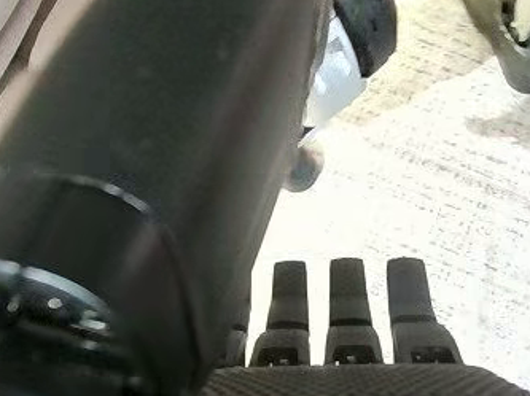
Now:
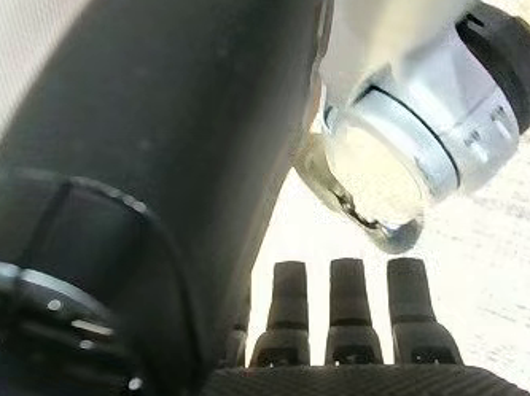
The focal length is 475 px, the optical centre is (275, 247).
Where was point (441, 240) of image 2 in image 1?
[338, 180]
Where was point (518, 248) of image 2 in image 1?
[405, 192]
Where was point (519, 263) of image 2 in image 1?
[405, 206]
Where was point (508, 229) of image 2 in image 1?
[398, 174]
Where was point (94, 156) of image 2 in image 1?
on the gripper
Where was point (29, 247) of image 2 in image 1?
on the gripper
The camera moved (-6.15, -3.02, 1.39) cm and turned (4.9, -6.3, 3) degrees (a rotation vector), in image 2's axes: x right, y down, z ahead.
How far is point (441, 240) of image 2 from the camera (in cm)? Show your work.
Match in image 1: (338, 180)
Lens distortion: small
With the camera's turn undone = (338, 180) rotated by (-4.9, 6.3, -3) degrees = (389, 215)
Disparity in x = 389 - 441 = -52 px
Pixels from centre = 389 - 275 = 114 px
Depth = (focal length × move right - pixels from centre × move ahead) / disparity = (475 × (-6.15) - 114 × 1.39) / (-52) = (-2921.25 - 158.46) / (-52) = -3079.71 / (-52) = 59.2 cm
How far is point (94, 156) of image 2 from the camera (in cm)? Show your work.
Match in image 1: it moves with the camera, so can't triangulate
Depth by eye ≈ 5.3 cm
